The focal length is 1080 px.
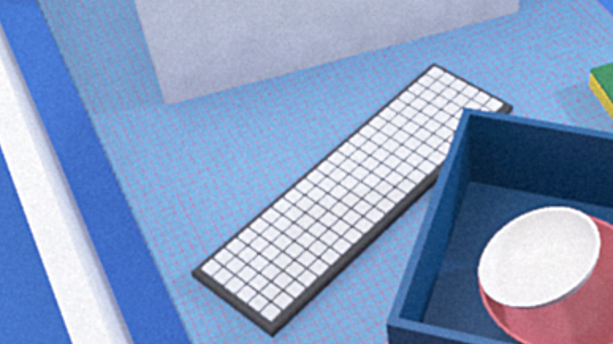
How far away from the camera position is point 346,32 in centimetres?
143.2

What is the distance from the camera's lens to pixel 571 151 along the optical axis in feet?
3.915

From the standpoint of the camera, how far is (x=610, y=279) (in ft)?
3.804

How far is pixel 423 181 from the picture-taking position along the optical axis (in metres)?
1.287

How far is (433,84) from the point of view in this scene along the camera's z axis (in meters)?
1.388

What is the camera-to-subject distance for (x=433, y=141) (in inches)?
52.08

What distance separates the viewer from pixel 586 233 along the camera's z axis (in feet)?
3.650

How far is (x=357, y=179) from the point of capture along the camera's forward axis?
1300 millimetres

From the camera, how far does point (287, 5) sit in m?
1.374
